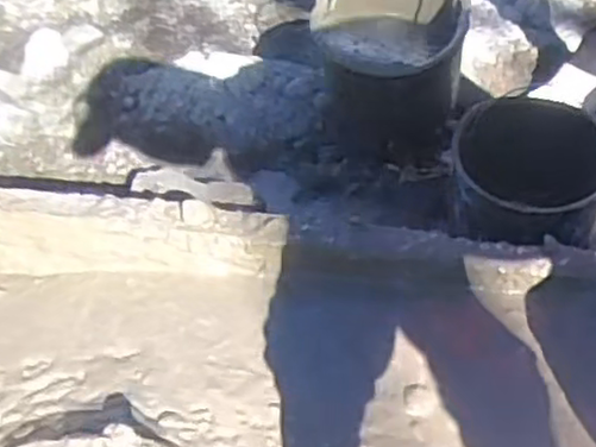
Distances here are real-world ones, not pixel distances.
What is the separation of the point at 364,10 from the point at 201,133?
363mm

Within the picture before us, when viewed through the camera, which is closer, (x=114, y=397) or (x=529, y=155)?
(x=114, y=397)

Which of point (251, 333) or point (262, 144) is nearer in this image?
point (251, 333)

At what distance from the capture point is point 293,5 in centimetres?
195.4

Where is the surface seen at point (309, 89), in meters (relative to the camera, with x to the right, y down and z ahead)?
(0.024, -0.244, 1.482)

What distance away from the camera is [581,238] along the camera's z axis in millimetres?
1050

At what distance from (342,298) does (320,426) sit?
0.538 ft

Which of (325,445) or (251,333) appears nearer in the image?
(325,445)

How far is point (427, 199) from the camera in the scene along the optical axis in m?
1.34

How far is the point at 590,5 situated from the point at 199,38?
98.9cm

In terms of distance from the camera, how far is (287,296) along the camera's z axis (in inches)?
36.90

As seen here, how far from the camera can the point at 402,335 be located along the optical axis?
2.952 feet

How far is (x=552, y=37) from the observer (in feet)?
5.89

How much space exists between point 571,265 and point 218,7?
1.24 meters

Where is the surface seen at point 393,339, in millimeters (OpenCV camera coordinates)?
(106, 127, 898)

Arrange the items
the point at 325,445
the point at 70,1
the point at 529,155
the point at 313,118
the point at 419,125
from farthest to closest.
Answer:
1. the point at 70,1
2. the point at 313,118
3. the point at 419,125
4. the point at 529,155
5. the point at 325,445

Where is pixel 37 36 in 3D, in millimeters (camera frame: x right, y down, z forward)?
(-523, -386, 1739)

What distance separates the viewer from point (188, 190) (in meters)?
1.18

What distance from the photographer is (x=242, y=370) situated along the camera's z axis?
86.7cm

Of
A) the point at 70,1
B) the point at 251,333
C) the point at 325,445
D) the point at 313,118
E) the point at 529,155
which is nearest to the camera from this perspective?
the point at 325,445

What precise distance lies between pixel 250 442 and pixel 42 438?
7.10 inches

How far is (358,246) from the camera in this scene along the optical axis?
0.93 meters

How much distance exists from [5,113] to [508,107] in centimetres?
89.1
